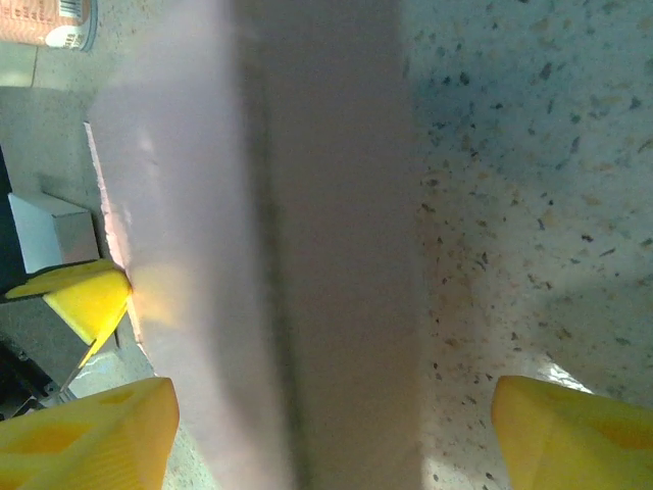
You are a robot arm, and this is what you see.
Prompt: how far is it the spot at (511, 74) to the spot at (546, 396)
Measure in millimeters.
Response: 71

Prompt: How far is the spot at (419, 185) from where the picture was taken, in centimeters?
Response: 11.6

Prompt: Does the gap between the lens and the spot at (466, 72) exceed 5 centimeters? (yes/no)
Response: yes

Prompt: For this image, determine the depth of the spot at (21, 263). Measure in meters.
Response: 0.686

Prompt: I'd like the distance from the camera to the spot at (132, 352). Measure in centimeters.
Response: 35.0

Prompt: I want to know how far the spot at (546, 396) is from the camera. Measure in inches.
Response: 3.1

